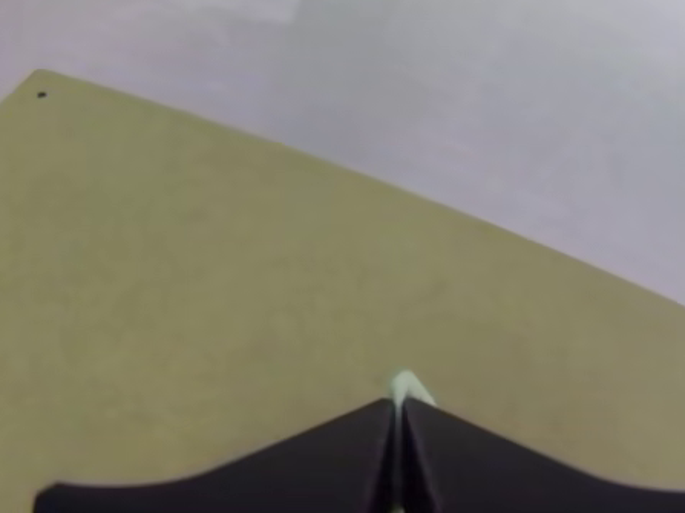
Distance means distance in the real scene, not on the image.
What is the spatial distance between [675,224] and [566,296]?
205 mm

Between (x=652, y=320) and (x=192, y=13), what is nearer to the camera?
(x=652, y=320)

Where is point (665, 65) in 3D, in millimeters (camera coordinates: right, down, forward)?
(243, -151, 332)

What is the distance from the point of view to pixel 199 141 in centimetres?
31.1

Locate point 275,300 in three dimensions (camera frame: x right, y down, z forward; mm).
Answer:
(-33, 22, 258)

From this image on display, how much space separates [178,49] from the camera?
420 mm

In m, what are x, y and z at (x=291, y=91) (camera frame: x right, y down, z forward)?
(-0.044, -0.139, 0.429)

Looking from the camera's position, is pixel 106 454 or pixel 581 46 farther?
pixel 581 46

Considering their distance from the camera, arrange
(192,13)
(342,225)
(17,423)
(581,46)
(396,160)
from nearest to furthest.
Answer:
(17,423) < (342,225) < (581,46) < (192,13) < (396,160)

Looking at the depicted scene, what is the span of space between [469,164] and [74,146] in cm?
31.3

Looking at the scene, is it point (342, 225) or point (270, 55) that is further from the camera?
point (270, 55)

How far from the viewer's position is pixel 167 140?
0.997ft

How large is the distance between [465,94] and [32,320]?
1.116ft

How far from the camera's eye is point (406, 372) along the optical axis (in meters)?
0.250

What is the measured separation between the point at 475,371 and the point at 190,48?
1.138 feet

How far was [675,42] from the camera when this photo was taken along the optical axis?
0.317m

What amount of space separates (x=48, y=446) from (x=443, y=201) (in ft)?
1.248

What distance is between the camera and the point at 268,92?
43.4 cm

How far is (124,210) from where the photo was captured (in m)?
0.265

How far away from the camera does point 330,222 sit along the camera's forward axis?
300mm

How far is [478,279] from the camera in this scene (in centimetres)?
30.6

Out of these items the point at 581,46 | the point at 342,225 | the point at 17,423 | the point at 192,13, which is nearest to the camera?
the point at 17,423

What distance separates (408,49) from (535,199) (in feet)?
0.580
